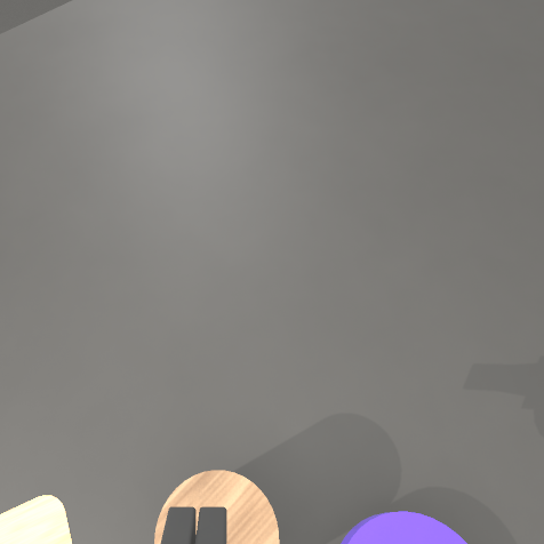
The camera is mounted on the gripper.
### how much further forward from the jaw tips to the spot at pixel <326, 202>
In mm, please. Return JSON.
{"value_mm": 203}

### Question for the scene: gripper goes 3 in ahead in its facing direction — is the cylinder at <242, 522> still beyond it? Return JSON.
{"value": false}

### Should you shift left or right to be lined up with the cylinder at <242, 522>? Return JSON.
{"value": "right"}

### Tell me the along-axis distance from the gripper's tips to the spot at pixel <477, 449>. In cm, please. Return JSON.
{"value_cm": 10.3}

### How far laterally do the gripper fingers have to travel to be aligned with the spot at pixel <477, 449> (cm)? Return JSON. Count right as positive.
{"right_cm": 13.4}

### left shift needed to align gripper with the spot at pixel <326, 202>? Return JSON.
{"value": false}

